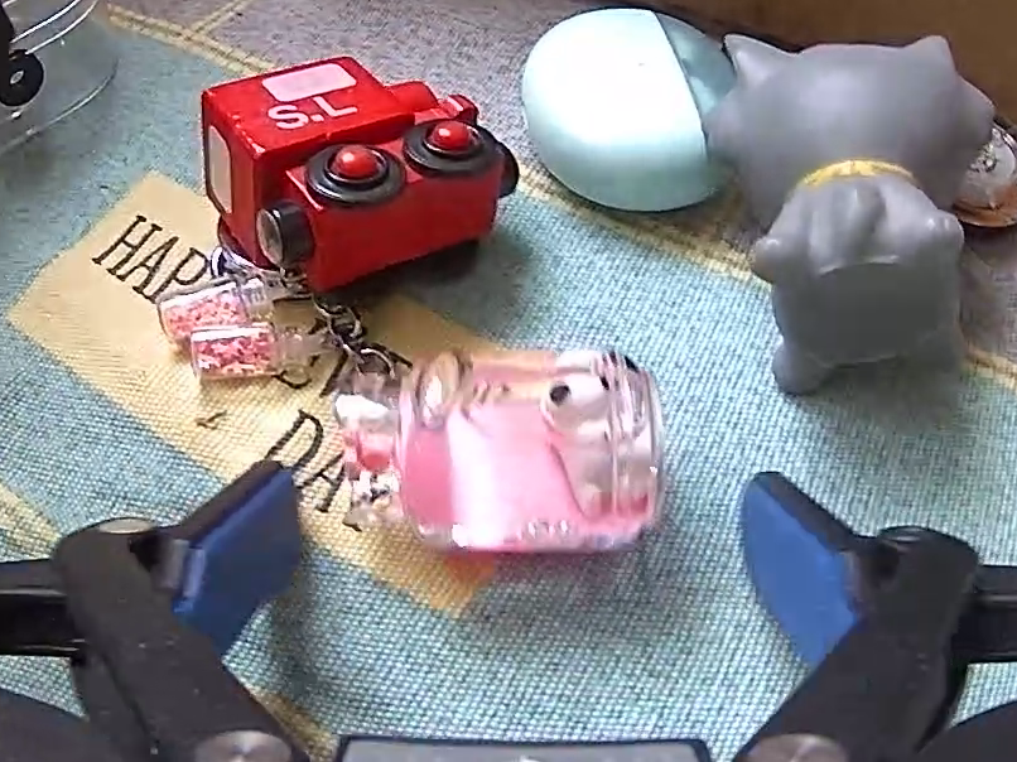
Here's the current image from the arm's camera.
If this camera image were flipped horizontally twice, which side of the pink keychain charm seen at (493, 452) would the red toy car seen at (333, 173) be on: left or right?
left
If a strip of tape covers one side edge of the picture far enough to hide the grey figurine but not the pink keychain charm, which edge is it on: left or right?
right
Would pushing the grey figurine to the right, as seen from the camera, move it toward the red toy car?
no
